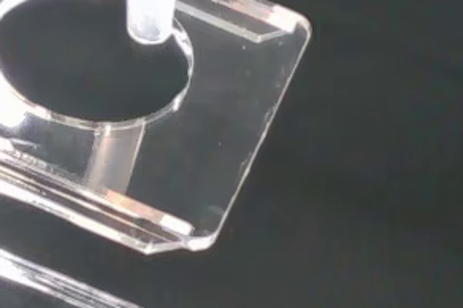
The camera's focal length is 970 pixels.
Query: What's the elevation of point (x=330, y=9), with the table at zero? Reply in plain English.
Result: Measured up from the table, point (x=330, y=9) is at 0.0 cm.
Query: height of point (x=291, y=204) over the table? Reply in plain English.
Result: Point (x=291, y=204) is 0.0 cm above the table.
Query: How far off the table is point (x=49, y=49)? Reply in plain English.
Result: Point (x=49, y=49) is 17.6 cm above the table.
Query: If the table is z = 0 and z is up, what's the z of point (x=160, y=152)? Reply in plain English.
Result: Point (x=160, y=152) is 17.7 cm above the table.
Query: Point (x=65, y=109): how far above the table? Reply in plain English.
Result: Point (x=65, y=109) is 17.7 cm above the table.
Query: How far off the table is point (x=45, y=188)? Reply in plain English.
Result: Point (x=45, y=188) is 17.4 cm above the table.
